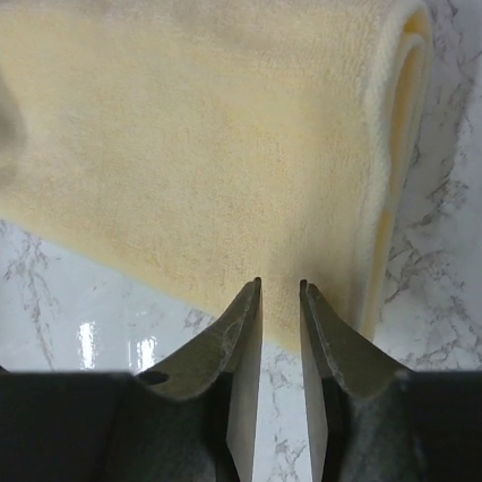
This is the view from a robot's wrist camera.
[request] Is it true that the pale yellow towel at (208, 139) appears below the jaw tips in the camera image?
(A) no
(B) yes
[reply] (A)
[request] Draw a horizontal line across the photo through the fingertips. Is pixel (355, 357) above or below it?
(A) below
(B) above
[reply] (A)
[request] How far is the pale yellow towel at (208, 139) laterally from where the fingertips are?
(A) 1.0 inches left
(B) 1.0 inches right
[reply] (A)
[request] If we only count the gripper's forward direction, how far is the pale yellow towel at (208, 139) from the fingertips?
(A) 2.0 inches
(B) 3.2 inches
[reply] (A)
